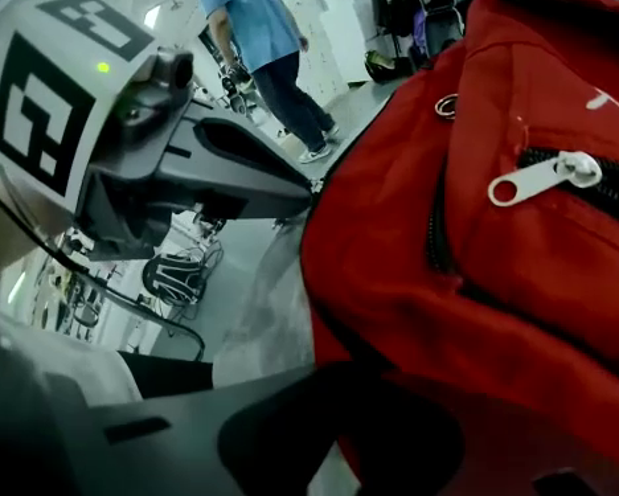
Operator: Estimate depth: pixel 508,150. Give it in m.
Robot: It's 0.055 m away.
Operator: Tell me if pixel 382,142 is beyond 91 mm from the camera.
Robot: Yes
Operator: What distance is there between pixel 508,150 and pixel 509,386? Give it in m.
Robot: That's roughly 0.100 m.
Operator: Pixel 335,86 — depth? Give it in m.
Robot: I'd say 2.402 m.
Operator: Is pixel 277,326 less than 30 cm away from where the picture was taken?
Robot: Yes
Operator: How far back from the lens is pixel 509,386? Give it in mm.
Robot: About 43 mm from the camera.
